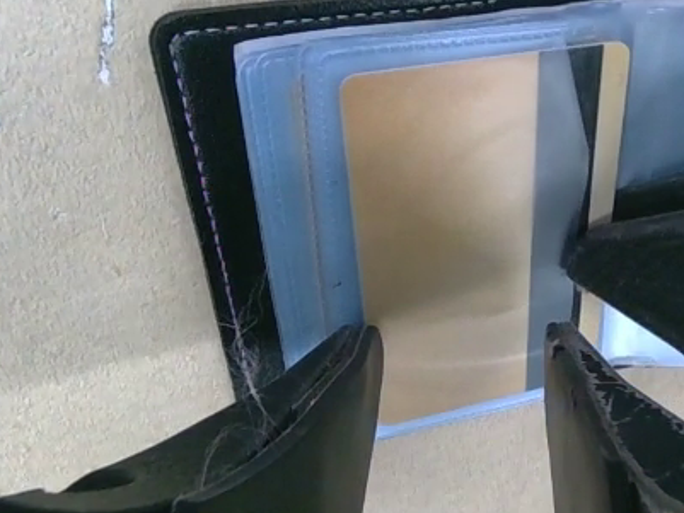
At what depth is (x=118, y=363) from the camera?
16.1 cm

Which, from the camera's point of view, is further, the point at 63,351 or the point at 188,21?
the point at 63,351

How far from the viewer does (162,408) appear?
0.169 metres

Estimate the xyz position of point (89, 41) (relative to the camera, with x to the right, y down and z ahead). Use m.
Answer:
(-0.040, -0.035, 0.127)

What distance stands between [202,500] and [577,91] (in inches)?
4.06

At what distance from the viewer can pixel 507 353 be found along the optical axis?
6.56 inches

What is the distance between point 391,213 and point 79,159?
0.055 metres

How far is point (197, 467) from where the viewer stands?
0.080m

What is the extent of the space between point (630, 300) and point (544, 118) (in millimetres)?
41

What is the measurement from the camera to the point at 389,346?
0.160 m

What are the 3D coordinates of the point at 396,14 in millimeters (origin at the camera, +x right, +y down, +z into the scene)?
(10, -42, 126)

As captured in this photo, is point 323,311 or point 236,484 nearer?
point 236,484

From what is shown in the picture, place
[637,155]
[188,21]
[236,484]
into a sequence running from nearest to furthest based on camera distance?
[236,484] → [188,21] → [637,155]

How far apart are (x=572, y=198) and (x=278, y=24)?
0.067 m

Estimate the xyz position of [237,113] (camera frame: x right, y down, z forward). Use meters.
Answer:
(-0.017, -0.025, 0.131)

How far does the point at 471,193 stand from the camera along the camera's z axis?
0.470 ft

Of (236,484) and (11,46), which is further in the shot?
(11,46)

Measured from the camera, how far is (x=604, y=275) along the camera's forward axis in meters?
0.143

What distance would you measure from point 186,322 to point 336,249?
1.40 inches

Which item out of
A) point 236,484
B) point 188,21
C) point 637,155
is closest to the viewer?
point 236,484

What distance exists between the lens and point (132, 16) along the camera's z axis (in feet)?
0.411

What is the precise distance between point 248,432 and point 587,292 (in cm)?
9.5

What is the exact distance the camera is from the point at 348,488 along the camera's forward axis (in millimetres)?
119
